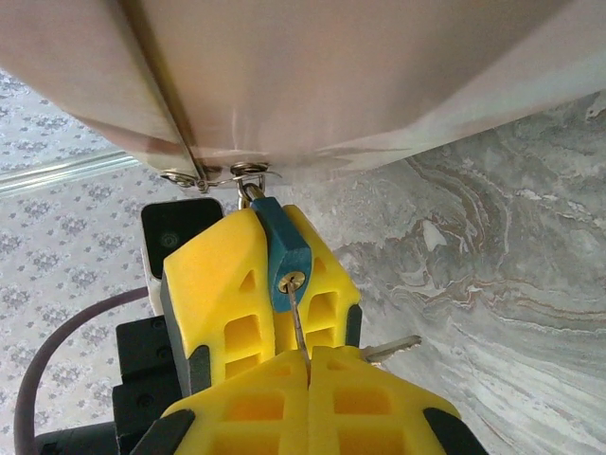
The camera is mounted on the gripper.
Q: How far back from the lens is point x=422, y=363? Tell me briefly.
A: About 27.3 cm from the camera.
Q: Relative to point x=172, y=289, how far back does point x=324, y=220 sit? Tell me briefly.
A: Just about 32.0 cm.
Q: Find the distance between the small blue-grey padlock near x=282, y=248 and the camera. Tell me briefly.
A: Roughly 9.7 cm.
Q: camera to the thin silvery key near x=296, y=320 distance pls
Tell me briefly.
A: The thin silvery key near x=296, y=320 sits about 9.8 cm away.
